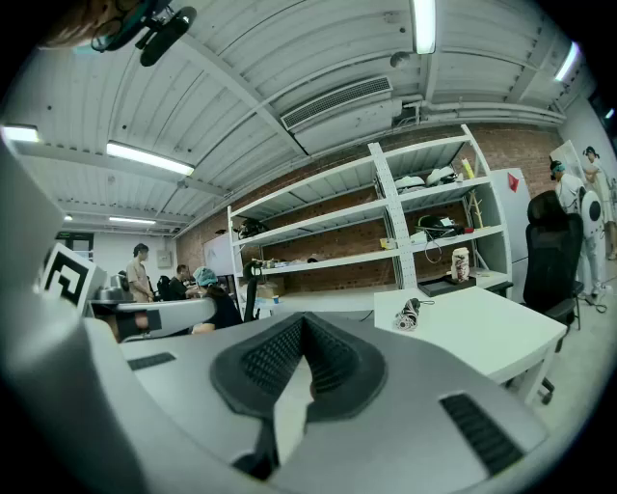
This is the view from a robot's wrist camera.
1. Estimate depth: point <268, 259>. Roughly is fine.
2.4 meters
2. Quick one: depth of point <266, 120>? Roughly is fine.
1.4 meters
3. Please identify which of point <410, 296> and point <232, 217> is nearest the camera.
point <410, 296>
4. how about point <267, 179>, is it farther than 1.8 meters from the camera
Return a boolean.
true
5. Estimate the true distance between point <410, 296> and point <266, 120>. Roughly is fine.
2.1 meters
